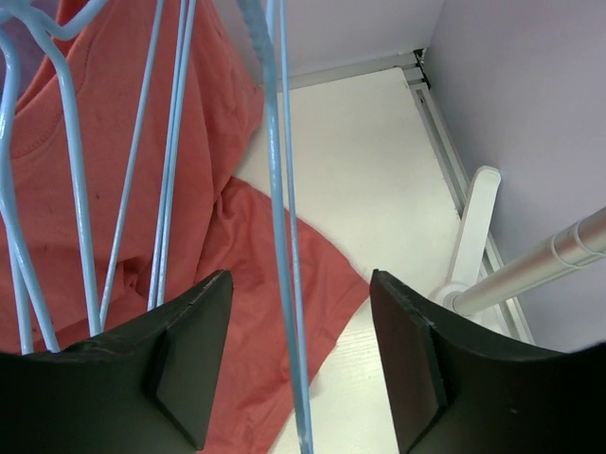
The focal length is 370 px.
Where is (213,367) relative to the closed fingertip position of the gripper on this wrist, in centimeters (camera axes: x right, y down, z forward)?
(-2.7, 2.4, -3.1)

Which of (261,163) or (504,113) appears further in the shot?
(261,163)

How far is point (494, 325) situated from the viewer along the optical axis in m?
0.446

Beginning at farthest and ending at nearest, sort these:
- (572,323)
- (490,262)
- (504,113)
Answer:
(490,262)
(504,113)
(572,323)

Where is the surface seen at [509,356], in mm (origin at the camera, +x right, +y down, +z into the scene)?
(35, 22, 61)

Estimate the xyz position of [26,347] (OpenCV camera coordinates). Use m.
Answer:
(-0.183, 0.082, 0.247)

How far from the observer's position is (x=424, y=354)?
0.080m

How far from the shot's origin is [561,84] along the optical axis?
338 mm

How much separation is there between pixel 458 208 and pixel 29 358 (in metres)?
0.504

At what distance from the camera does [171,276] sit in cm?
43.2

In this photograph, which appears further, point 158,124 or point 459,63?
point 459,63

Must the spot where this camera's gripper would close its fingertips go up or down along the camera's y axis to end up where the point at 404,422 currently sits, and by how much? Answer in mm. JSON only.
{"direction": "down", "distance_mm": 32}

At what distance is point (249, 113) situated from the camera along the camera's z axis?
0.466m

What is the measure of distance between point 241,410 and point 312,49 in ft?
1.562

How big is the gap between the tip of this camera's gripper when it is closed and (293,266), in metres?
0.304

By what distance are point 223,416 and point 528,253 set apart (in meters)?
0.339

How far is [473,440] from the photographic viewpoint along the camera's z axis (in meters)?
0.064

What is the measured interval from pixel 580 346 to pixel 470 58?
0.355 m

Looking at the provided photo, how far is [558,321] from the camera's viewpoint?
0.410 metres

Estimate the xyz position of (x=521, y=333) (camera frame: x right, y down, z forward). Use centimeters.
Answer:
(26.8, 13.0, 44.6)

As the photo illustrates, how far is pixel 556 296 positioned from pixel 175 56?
1.485ft

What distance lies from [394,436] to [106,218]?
14.32 inches

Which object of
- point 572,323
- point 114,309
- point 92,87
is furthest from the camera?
point 572,323

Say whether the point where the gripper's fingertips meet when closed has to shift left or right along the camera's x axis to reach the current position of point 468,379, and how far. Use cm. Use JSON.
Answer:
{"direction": "right", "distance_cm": 2.7}

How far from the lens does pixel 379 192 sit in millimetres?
497

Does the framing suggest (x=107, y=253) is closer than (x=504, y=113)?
Yes

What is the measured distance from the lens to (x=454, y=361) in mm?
65
